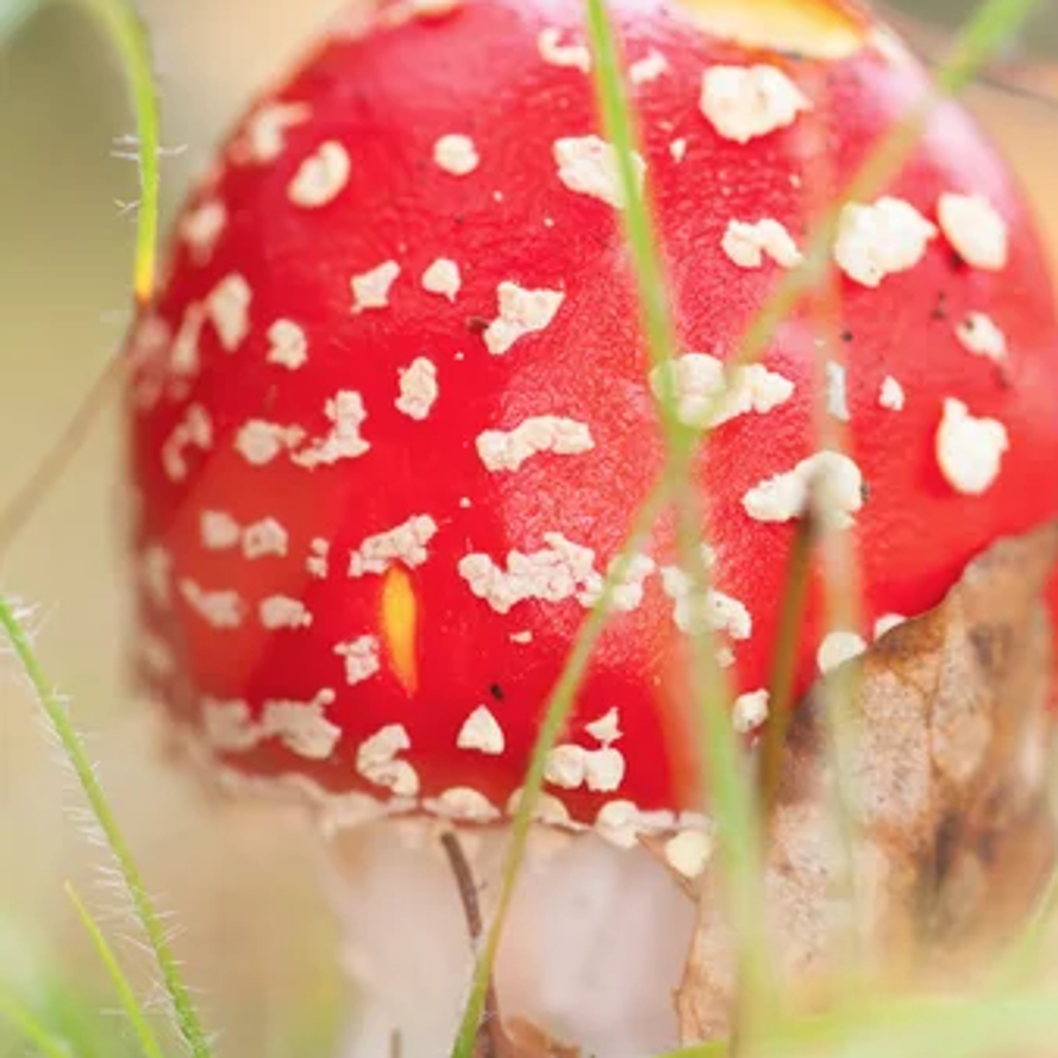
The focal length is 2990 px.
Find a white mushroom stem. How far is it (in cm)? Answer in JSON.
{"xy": [543, 962], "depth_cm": 21.2}
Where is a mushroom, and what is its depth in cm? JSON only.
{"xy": [524, 424], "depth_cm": 18.5}
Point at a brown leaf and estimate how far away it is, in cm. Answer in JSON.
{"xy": [903, 799], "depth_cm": 18.5}
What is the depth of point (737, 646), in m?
0.18
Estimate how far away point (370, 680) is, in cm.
18.7
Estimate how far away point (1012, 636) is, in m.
0.19
